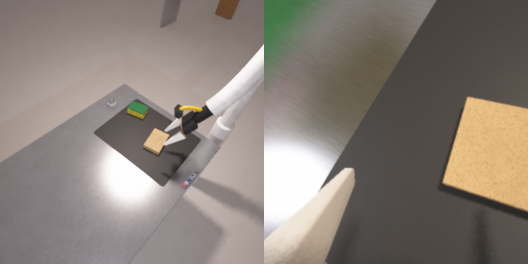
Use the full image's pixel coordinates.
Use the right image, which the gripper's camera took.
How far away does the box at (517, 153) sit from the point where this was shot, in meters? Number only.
0.188

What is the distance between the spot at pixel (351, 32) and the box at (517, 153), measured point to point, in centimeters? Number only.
24.2

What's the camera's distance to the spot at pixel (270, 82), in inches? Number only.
13.4

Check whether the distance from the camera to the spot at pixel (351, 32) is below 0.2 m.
no

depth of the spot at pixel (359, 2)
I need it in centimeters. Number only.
32.9

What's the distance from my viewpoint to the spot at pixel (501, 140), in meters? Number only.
0.195

